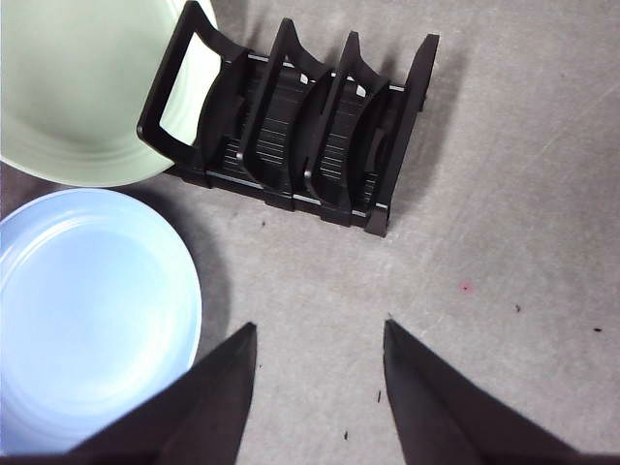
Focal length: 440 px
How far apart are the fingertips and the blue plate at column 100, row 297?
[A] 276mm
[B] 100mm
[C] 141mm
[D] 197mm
A
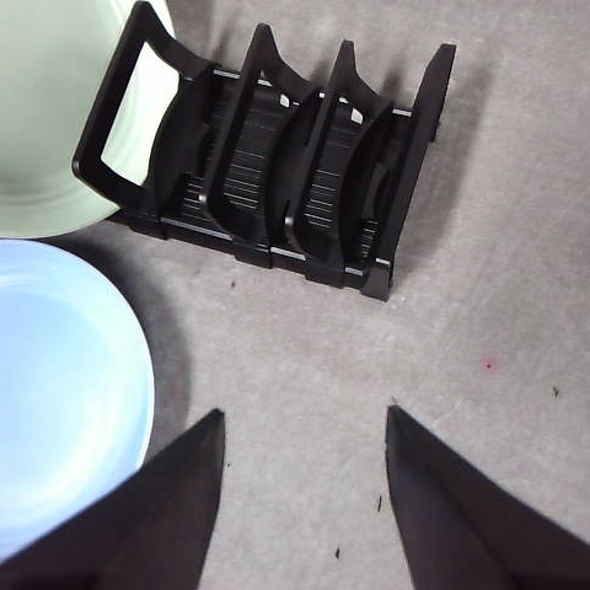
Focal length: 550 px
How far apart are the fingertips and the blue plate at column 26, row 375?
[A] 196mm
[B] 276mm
B
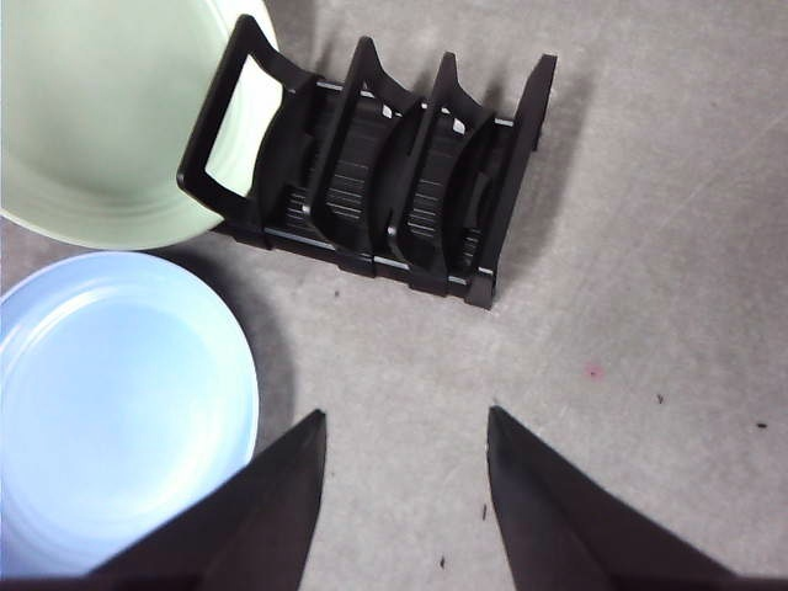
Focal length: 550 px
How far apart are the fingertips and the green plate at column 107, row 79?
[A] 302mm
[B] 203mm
A
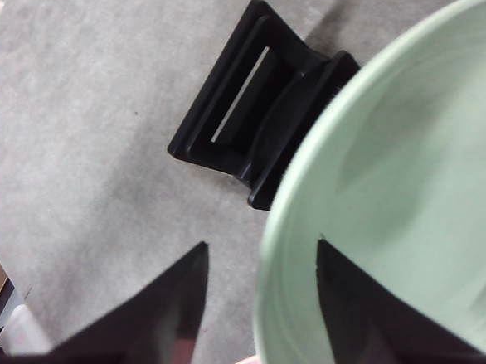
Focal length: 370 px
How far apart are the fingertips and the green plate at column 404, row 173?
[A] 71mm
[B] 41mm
A
